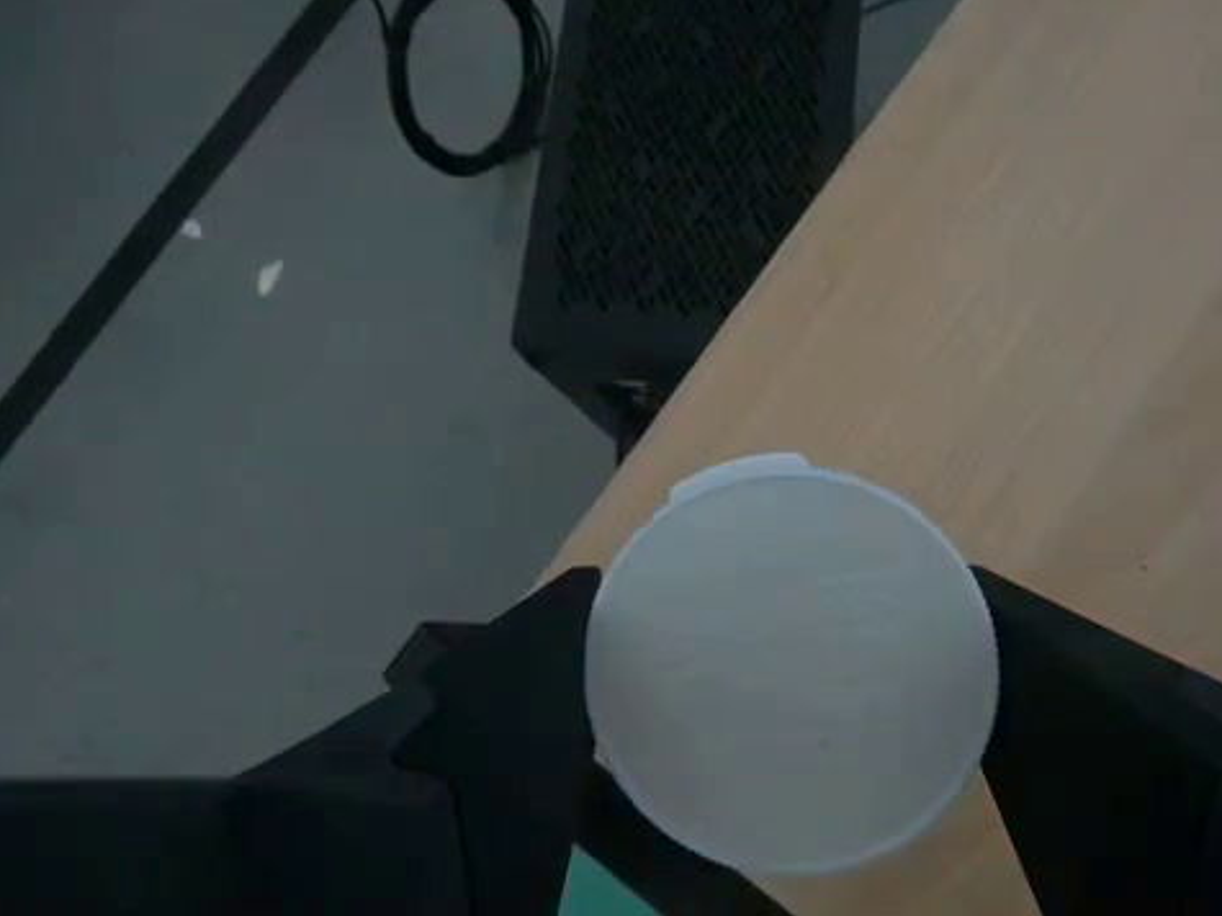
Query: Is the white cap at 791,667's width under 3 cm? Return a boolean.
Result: false
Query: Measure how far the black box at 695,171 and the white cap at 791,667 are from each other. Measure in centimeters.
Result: 61.9 cm
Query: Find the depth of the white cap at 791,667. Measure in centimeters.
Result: 8.6 cm
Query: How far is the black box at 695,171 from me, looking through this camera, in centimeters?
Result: 65.2 cm
